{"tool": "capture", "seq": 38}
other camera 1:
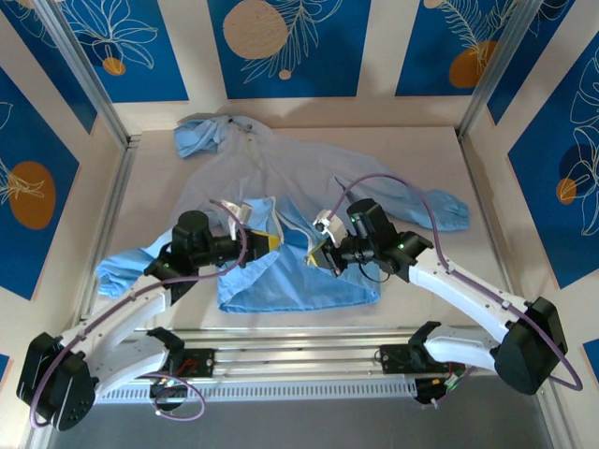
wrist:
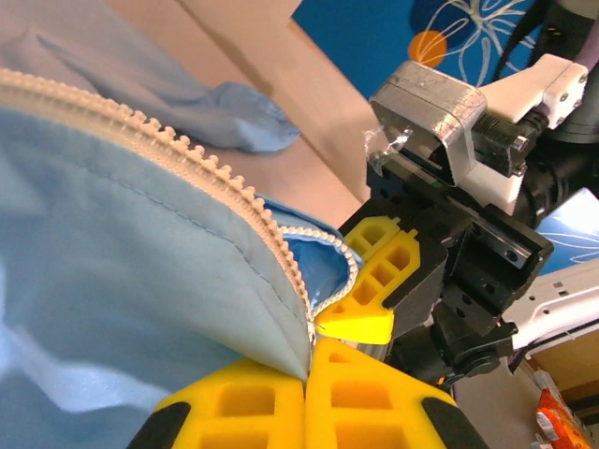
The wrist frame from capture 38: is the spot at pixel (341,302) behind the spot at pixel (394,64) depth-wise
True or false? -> false
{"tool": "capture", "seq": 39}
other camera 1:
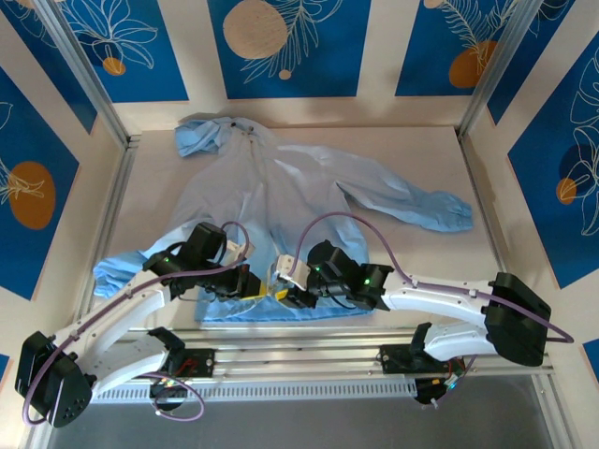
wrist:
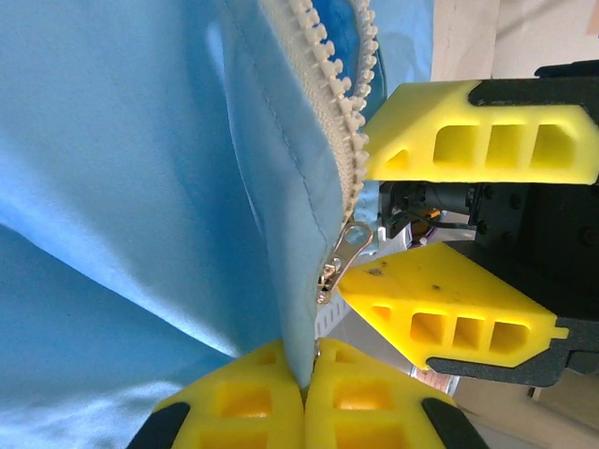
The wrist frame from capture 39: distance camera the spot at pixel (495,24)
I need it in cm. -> 54.0 cm
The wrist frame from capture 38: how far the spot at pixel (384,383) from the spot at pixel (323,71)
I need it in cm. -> 70.9 cm
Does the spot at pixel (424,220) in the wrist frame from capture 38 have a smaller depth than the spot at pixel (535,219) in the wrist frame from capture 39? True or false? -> false
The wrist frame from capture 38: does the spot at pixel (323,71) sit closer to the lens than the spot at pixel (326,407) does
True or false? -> false
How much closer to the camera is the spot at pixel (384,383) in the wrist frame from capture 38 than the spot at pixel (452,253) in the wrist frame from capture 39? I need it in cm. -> 7.4 cm
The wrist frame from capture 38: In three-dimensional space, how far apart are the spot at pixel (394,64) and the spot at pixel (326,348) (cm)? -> 66.7 cm
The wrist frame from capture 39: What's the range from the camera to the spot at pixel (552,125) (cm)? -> 9.0 cm
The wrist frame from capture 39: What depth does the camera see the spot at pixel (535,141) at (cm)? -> 9.3 cm
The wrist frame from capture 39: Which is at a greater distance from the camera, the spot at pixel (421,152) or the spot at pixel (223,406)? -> the spot at pixel (421,152)
